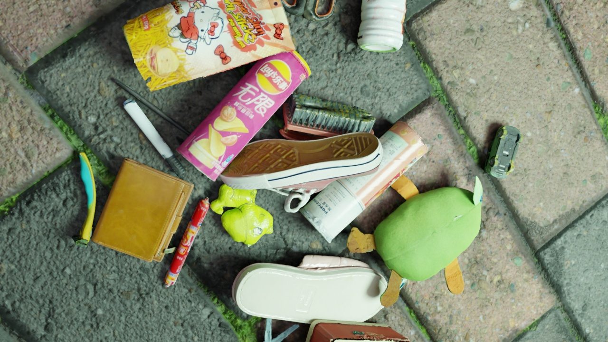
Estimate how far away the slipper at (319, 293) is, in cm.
70.6
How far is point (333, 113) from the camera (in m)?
0.638
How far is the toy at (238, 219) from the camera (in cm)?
67.3
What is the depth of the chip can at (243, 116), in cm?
61.8
